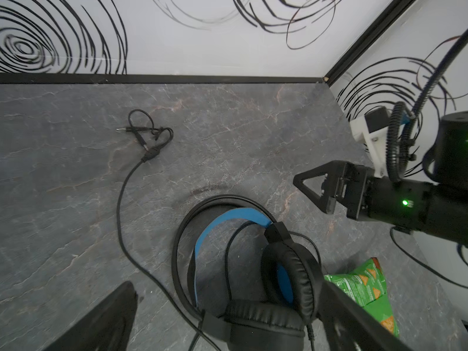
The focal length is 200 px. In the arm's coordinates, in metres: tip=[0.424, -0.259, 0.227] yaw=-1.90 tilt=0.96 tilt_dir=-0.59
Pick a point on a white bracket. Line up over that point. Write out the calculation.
White bracket: at (365, 135)
Going straight down, the gripper lands at: (173, 283)
Gap right in the image: about 0.222 m
Gap up in the image: about 0.171 m
Image right, in the arm's axes = (cos(yaw), sin(yaw)) = (cos(-1.90), sin(-1.90)) = (-0.323, -0.946)
Image up, in the arm's axes = (-sin(yaw), cos(yaw)) = (0.946, -0.323)
Move = gap right * image right + gap up * image up = 0.222 * (-0.323, -0.946) + 0.171 * (0.946, -0.323) = (0.090, -0.265) m
Target = tip + move = (0.424, -0.259) + (0.090, -0.265) = (0.514, -0.524) m
Length of the move = sqrt(0.090^2 + (-0.265)^2) = 0.280 m
Already lined up (within 0.02 m)? 0.280 >= 0.02, so no
